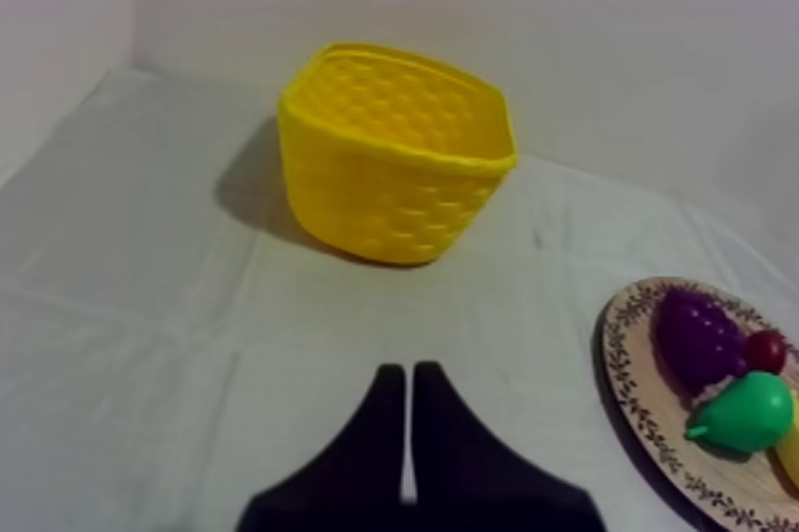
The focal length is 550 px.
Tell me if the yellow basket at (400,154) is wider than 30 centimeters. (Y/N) N
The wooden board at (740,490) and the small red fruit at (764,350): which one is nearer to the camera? The wooden board
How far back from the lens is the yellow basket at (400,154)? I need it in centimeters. 37.3 centimeters
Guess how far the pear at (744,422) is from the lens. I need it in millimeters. 352 millimeters
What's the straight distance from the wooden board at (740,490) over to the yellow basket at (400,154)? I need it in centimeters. 36.7 centimeters
